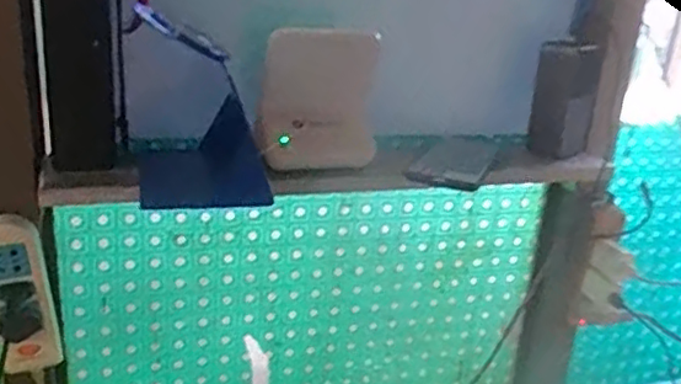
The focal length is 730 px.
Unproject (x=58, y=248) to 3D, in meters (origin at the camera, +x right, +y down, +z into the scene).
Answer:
(-0.309, 0.061, 0.798)

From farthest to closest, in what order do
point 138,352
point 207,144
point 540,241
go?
point 540,241, point 138,352, point 207,144

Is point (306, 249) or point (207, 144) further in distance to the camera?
point (306, 249)

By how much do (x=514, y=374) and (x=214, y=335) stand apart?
1.513 feet

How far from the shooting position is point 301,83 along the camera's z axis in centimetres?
73.7

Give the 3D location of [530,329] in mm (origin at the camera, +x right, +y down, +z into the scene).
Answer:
(274, 198, 1050)

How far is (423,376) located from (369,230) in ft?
0.820

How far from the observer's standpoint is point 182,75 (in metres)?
0.769

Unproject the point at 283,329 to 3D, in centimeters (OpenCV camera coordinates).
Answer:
(-7.3, 17.5, 92.7)

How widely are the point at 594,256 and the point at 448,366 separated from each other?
26.1 centimetres

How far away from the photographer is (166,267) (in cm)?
84.9

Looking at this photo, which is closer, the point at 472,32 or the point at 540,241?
the point at 472,32

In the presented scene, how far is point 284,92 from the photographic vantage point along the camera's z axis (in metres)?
0.738

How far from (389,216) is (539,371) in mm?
367

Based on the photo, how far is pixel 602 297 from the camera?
895 mm

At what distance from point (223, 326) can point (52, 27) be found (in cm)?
40.1

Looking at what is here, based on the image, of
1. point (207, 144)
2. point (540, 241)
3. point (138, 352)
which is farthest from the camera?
point (540, 241)

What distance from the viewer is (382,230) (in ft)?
3.012

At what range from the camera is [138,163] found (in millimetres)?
737

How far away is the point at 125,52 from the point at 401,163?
0.306 m

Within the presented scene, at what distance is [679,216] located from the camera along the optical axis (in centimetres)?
107.0

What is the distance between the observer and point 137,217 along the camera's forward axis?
0.809 metres

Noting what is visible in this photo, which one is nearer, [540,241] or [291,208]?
[291,208]
